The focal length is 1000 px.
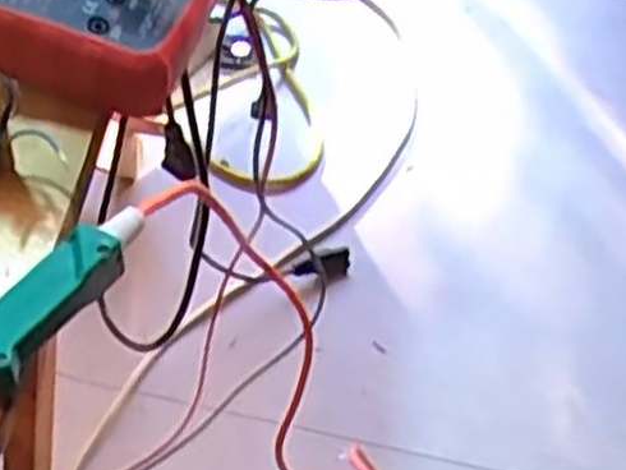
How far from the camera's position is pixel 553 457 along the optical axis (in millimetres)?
940

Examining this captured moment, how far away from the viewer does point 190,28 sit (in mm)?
412

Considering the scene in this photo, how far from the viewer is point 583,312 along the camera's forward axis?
3.426 feet

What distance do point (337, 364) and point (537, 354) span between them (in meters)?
0.200

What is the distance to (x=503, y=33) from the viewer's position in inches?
49.98

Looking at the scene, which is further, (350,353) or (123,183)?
(123,183)

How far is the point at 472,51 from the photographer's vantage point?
1.240m

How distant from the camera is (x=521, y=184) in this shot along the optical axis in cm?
111.6

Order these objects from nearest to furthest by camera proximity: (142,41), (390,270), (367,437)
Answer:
(142,41), (367,437), (390,270)

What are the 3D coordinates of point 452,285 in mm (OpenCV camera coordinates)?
(143, 51, 1046)

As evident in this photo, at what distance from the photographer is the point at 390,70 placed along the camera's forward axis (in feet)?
3.952

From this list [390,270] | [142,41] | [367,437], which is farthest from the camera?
[390,270]

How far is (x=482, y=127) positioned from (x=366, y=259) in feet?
0.767

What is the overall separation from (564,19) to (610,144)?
0.715ft

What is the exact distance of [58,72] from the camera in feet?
1.340

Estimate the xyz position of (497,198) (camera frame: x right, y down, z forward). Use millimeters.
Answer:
(200, -40, 1104)

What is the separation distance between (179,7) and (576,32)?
966mm

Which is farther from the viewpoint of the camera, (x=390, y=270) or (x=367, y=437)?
(x=390, y=270)

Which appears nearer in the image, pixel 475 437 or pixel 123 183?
pixel 475 437

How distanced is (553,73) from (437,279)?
35.6cm

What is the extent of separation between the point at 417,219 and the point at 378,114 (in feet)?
0.650

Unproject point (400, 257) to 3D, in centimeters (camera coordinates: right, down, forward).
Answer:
(9.0, 2.3, 105.4)

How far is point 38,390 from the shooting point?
71.9 centimetres
